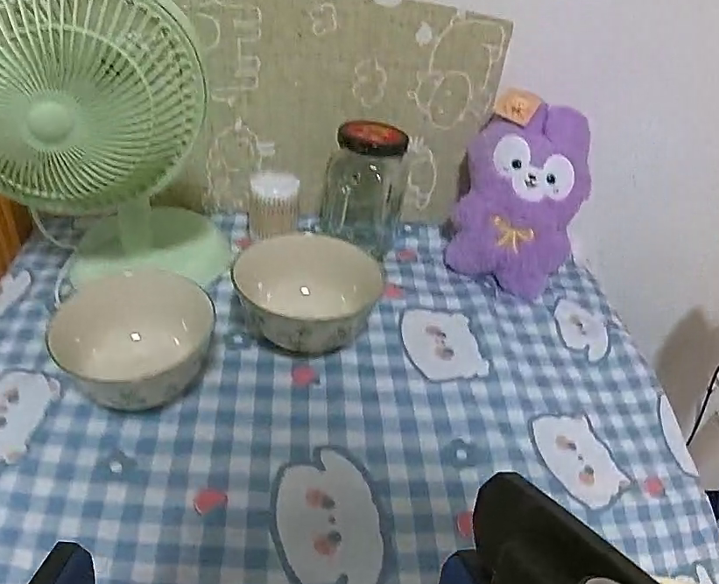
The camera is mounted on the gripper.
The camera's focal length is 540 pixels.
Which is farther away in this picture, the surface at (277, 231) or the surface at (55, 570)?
That's the surface at (277, 231).
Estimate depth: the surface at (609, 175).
Somewhere near 653mm.
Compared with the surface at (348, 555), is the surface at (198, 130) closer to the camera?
No.
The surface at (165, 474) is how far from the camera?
About 346mm from the camera.
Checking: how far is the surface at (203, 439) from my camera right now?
The surface at (203, 439) sits about 376mm away.
